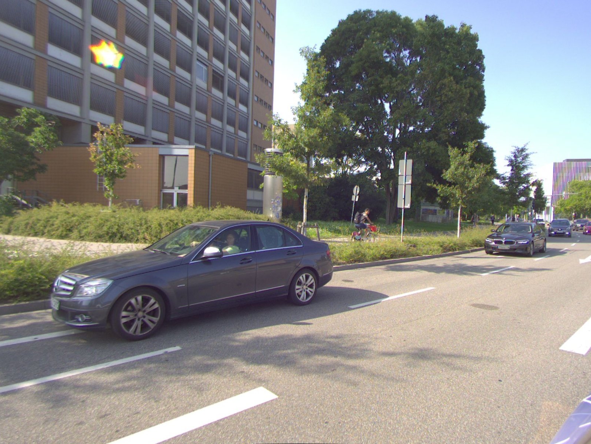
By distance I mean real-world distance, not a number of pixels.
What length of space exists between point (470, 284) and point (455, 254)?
25.6 feet

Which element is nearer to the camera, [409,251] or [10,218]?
[409,251]

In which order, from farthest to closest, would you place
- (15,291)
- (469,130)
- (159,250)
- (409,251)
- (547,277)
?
(469,130) → (409,251) → (547,277) → (15,291) → (159,250)

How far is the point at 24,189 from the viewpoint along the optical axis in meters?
24.7

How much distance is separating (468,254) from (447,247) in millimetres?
1281

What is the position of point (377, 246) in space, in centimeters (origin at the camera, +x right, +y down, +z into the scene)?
(288, 84, 1284)

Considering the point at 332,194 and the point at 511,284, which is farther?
the point at 332,194

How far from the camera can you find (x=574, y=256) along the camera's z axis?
49.7 feet

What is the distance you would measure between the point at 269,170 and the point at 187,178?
1341 cm

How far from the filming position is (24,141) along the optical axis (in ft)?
67.9

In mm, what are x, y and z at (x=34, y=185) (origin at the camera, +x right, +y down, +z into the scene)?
(-17962, -2431, 25490)

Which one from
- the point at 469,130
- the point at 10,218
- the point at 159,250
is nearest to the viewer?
the point at 159,250

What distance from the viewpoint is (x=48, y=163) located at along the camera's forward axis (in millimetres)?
25178

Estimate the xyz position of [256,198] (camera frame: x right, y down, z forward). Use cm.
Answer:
(-321, -187, 3034)

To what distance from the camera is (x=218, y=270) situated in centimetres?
513

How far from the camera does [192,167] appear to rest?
74.1 ft

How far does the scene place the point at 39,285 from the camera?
245 inches

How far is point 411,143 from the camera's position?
90.9ft

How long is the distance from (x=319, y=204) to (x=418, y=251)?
2349 cm

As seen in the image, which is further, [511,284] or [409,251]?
[409,251]

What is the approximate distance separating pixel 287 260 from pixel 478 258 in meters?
10.9

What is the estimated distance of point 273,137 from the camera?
10735 millimetres

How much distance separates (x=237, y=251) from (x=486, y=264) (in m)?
9.69
